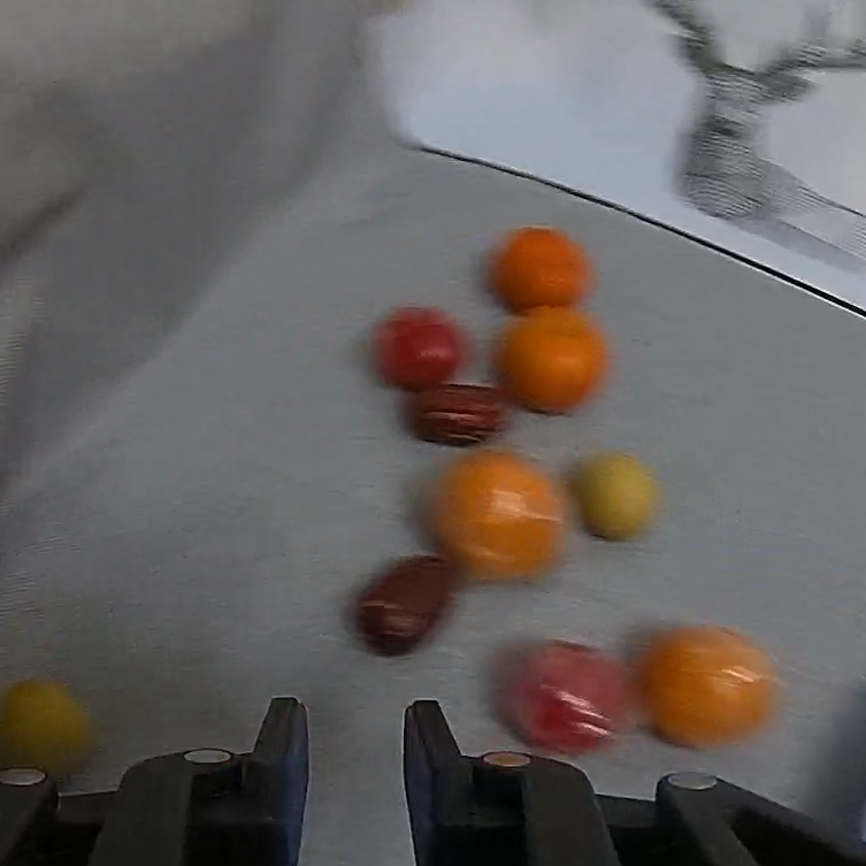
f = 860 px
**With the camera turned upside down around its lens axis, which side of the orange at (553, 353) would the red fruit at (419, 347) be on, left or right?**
right

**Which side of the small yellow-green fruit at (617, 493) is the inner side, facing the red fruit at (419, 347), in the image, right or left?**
left

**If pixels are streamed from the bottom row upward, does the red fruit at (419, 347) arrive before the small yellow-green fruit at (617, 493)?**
no

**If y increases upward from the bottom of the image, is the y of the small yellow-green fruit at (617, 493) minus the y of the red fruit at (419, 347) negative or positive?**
negative

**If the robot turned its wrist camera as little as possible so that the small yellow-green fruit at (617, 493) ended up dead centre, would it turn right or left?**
right

